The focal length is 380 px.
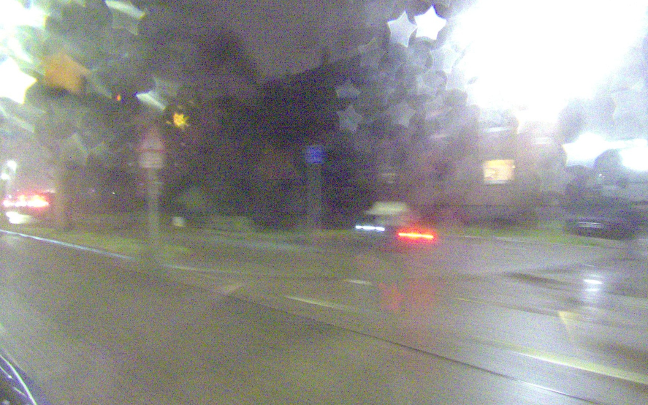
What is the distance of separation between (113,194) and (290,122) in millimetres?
30345

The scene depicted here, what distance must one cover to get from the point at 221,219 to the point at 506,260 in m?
12.4

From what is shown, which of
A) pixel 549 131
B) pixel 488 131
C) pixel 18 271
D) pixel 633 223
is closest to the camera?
pixel 18 271

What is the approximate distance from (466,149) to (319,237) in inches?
515

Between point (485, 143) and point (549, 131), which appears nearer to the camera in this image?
point (549, 131)

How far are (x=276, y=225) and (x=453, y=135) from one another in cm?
1134

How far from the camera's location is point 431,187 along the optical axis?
18715 millimetres

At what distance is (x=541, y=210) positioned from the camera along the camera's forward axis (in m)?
15.7

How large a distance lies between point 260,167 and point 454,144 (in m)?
12.8

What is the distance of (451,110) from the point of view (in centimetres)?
2189

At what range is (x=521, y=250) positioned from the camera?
10.8 m

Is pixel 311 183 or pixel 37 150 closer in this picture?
pixel 311 183

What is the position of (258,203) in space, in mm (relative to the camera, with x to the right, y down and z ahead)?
(-2828, 26, 16347)

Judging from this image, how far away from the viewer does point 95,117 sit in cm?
3998

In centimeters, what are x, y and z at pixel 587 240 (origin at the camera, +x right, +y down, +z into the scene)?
(846, 118, 1223)

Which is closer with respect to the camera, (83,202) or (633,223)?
(633,223)

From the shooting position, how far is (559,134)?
60.8ft

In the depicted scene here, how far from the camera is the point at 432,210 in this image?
2282 cm

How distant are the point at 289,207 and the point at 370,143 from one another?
426cm

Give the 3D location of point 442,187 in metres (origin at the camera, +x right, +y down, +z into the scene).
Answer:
(5.70, -0.71, 18.16)

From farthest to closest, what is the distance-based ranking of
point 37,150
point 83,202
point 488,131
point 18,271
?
point 83,202, point 37,150, point 488,131, point 18,271

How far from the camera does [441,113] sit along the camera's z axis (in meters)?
22.3

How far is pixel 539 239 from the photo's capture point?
42.0 feet
